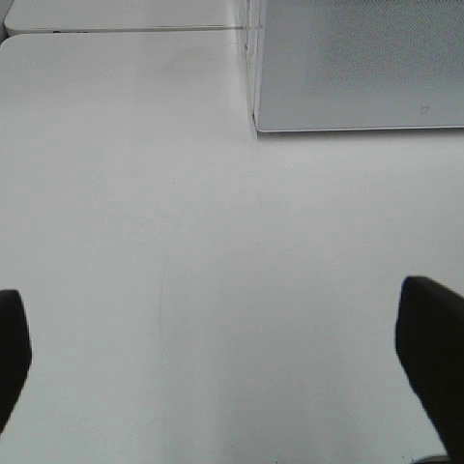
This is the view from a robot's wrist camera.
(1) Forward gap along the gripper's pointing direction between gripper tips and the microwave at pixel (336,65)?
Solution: Around 15.0 inches forward.
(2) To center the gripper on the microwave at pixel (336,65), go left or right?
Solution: right
